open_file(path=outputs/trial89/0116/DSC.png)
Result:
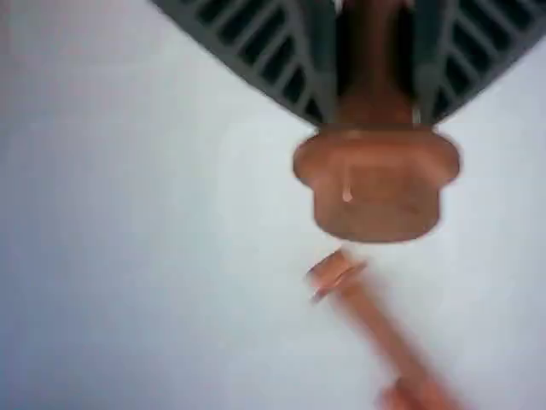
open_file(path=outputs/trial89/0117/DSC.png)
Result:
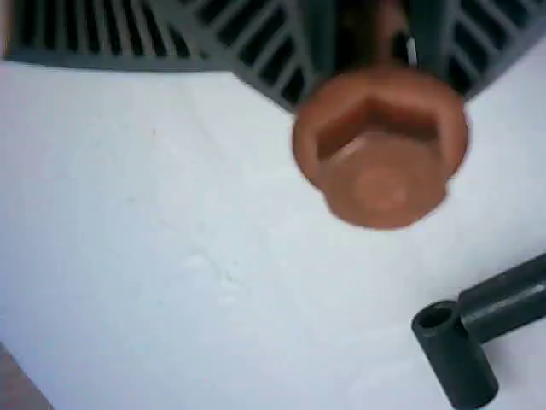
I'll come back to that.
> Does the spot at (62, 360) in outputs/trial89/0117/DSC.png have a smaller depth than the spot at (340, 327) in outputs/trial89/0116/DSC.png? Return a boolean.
True
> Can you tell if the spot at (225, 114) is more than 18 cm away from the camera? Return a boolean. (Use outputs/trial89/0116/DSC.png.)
True
